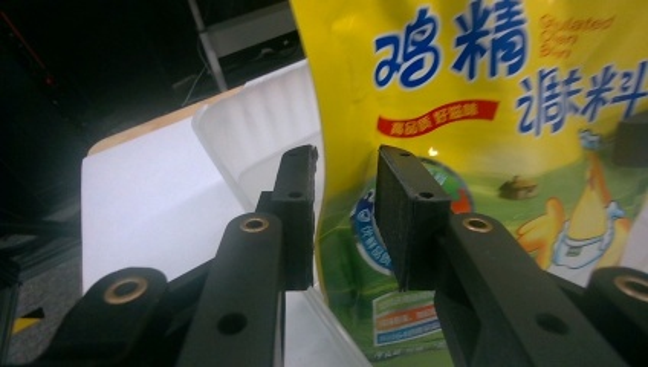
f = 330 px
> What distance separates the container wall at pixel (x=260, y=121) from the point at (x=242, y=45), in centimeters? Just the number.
156.5
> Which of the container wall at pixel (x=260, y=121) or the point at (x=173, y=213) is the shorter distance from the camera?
container wall at pixel (x=260, y=121)
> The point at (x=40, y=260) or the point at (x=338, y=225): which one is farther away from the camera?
point at (x=40, y=260)
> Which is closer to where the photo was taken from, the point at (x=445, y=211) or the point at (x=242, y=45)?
point at (x=445, y=211)
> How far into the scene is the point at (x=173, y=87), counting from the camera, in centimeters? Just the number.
161.9
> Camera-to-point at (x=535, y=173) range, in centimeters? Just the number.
10.8
